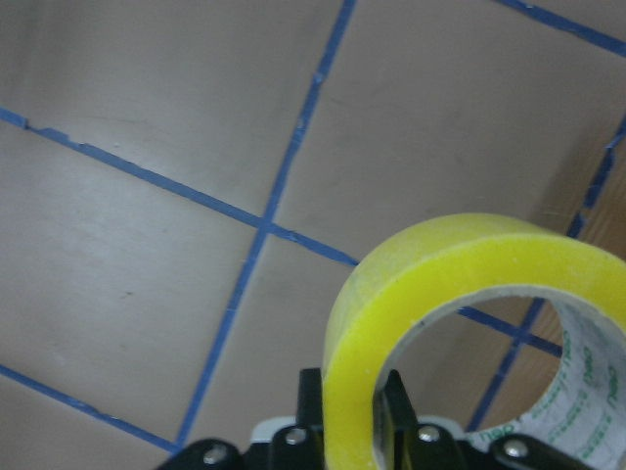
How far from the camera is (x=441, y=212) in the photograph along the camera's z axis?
374 millimetres

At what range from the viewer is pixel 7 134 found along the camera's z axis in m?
0.40

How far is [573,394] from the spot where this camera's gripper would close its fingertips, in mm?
88

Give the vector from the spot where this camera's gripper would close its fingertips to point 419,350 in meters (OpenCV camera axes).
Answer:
(0.077, 0.043, 0.236)

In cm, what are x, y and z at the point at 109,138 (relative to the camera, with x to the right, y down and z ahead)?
(-18.4, -8.2, 39.5)

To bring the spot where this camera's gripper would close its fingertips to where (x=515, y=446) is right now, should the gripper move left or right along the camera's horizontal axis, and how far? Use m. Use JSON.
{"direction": "right", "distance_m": 0.035}

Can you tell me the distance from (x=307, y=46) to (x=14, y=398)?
43.9cm

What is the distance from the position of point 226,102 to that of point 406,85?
14.9cm

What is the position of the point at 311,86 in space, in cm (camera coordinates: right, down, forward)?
(-0.6, -11.9, 37.0)

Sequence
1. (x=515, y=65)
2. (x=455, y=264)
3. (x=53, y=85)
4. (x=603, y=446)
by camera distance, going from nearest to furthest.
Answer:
(x=455, y=264) < (x=603, y=446) < (x=515, y=65) < (x=53, y=85)

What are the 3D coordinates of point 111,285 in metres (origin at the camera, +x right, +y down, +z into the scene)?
(-0.191, 0.049, 0.416)

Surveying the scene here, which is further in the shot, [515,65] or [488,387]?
[488,387]

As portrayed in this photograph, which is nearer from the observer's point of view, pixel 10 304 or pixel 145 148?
pixel 145 148

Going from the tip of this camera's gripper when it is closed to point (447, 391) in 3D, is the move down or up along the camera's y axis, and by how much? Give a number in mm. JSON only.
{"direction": "down", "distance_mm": 80}

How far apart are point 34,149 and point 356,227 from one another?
0.30 meters

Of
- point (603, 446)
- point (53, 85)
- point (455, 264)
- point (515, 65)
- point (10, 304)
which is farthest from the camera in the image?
point (10, 304)

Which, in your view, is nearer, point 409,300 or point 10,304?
point 409,300

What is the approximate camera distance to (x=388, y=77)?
362 millimetres

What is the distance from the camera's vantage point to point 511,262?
12.4 cm

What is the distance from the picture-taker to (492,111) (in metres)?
0.36

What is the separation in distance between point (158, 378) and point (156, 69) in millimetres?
280

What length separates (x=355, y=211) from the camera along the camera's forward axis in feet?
1.25

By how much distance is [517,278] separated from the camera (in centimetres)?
12.5

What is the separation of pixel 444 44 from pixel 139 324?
359 mm

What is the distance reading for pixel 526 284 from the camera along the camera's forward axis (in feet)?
0.41

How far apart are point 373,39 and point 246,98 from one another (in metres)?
0.11

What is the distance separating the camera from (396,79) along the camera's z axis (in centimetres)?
36.2
